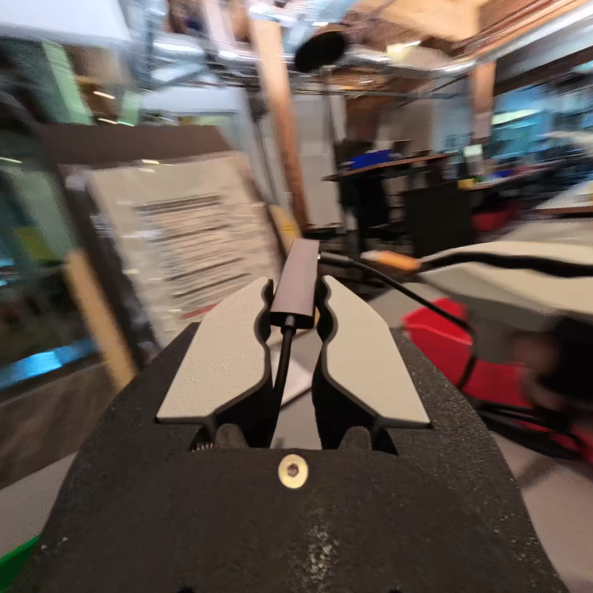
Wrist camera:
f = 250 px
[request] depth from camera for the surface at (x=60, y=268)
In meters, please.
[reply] 4.327 meters.
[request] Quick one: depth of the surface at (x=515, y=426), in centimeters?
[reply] 34.1 centimeters.
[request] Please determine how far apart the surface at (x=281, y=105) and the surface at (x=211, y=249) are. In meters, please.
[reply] 3.042 meters.
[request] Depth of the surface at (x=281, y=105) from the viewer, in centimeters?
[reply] 268.7 centimeters.
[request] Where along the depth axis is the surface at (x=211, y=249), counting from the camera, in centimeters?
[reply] 39.0 centimeters.
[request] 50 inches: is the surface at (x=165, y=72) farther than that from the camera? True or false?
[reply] True.
